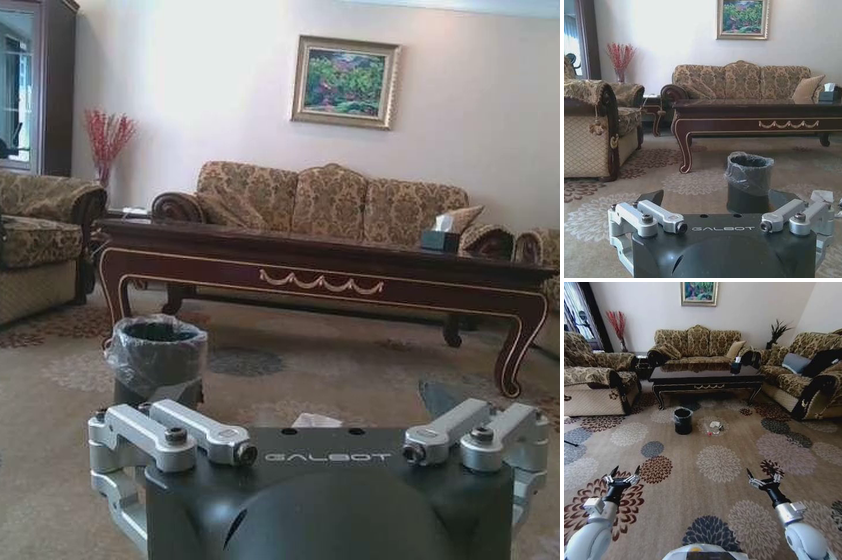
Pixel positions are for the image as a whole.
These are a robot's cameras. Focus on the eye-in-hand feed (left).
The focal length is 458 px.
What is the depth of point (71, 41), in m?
3.527
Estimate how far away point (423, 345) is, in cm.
232.7
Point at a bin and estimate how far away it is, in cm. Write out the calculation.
Pixel: (157, 359)
Endpoints: (105, 359), (205, 361)
Apparent span = √((205 − 105)² + (361 − 359)²) = 100 px
Actual span ≈ 24.6 cm
Depth = focal length × actual span / apparent span = 458 × 24.6 / 100 = 112.7 cm
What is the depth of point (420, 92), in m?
3.522
